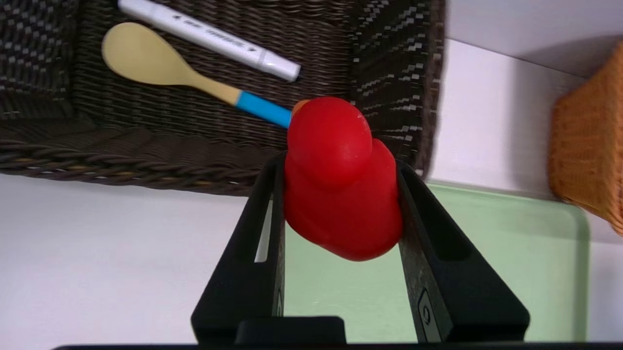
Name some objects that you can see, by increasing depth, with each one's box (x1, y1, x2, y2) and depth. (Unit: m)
- dark brown wicker basket: [0, 0, 445, 195]; 0.228 m
- white marker: [118, 0, 300, 82]; 0.244 m
- wooden spoon: [102, 22, 291, 128]; 0.245 m
- orange wicker basket: [548, 44, 623, 236]; 0.321 m
- green cutting board: [284, 185, 589, 343]; 0.372 m

